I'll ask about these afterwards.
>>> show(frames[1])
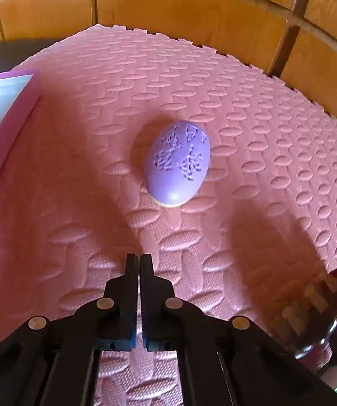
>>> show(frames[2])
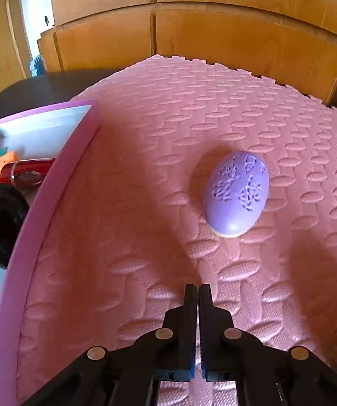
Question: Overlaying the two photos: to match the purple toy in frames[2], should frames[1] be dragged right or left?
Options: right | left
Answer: right

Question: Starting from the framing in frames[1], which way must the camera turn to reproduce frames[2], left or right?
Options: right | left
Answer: left

